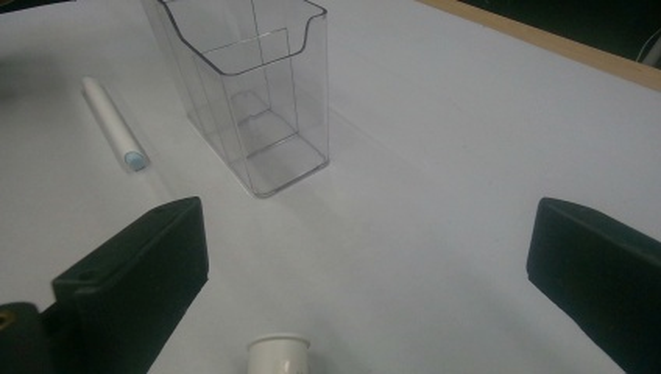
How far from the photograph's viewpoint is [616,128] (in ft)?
0.88

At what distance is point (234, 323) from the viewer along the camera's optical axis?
0.535 ft

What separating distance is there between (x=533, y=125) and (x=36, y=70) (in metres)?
0.46

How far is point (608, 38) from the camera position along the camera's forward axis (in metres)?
1.49

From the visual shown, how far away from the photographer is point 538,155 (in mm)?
247

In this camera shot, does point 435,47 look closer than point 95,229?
No

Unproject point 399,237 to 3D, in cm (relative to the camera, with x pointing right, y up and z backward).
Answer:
(4.1, -3.0, -19.8)

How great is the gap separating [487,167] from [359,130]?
9.8 cm

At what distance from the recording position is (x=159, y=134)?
0.26 metres

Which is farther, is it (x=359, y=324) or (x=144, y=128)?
(x=144, y=128)

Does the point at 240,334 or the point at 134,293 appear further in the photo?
the point at 240,334

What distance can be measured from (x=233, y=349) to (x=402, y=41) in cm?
35.2

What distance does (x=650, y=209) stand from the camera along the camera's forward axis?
210mm

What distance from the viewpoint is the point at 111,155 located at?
248 mm

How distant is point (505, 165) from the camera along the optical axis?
0.786 ft

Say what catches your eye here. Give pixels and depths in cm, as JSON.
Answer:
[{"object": "container", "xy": [251, 94], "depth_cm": 16.6}]

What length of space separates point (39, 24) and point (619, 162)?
612 millimetres

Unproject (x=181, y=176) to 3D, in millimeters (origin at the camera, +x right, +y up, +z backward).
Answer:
(-102, 7, -233)
